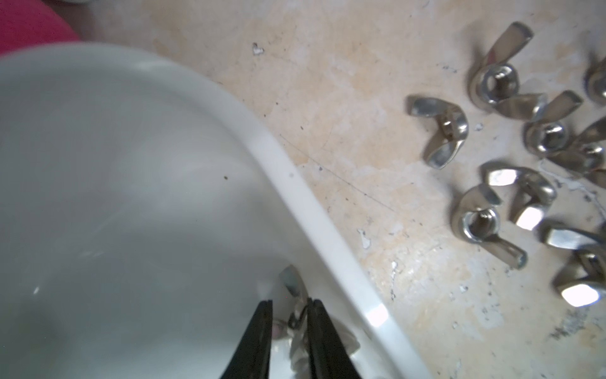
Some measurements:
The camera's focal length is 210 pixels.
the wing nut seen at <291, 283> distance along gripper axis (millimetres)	12
